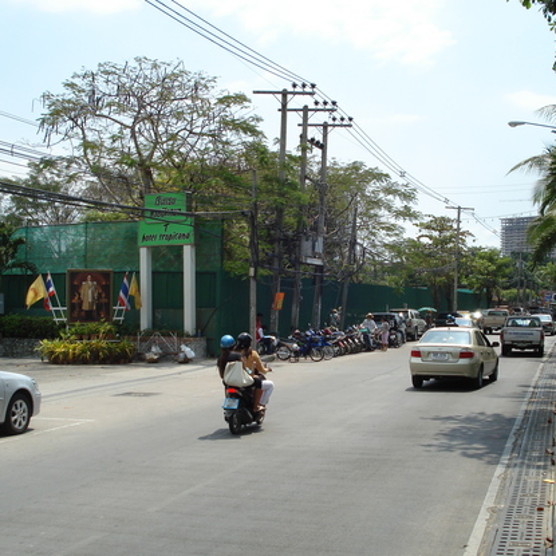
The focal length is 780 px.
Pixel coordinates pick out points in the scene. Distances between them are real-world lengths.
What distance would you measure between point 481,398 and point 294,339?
13.7m

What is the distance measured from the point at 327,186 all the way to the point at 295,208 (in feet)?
32.0

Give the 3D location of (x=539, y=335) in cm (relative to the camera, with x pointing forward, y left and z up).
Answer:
(3089, -1051, -232)

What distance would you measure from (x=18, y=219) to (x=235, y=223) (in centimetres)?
2425

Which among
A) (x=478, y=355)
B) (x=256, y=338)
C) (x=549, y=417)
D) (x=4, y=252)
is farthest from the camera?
(x=4, y=252)

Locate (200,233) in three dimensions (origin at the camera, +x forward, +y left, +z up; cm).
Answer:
(2988, 297, 169)

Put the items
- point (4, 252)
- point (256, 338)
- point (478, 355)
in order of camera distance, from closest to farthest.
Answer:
point (478, 355) < point (256, 338) < point (4, 252)

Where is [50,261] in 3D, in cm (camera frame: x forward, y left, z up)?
(3329, 962, 68)

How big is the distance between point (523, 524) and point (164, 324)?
23.9m

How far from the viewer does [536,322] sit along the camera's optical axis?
31753mm

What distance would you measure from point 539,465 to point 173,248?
22.2 metres

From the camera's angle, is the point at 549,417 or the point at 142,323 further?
the point at 142,323

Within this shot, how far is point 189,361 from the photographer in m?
27.8

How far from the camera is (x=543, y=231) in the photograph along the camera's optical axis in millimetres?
26767

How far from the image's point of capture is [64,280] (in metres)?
32.8

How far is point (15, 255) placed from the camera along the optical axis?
33.9 metres

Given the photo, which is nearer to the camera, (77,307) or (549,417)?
(549,417)

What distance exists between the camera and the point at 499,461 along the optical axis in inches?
401

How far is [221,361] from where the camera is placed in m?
12.3

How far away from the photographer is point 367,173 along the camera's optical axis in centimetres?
4543

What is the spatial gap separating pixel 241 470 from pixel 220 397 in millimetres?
7904

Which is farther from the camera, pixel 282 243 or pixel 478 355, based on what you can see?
pixel 282 243

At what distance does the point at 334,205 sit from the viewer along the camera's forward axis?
146 feet
